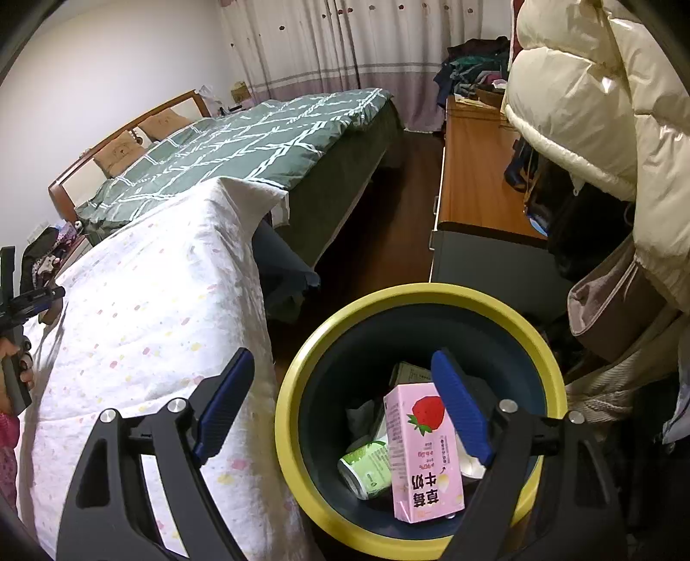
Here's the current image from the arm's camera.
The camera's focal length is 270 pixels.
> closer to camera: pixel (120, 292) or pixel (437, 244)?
pixel (120, 292)
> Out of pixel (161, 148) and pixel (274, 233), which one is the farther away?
pixel (161, 148)
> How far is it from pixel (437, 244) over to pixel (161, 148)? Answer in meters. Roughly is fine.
2.31 m
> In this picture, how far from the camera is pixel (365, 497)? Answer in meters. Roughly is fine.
0.18 m
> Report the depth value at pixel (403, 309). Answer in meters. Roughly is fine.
0.25 m
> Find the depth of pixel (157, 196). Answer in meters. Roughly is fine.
0.98 m
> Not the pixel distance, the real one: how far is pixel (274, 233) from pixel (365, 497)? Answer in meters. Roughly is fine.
0.41 m
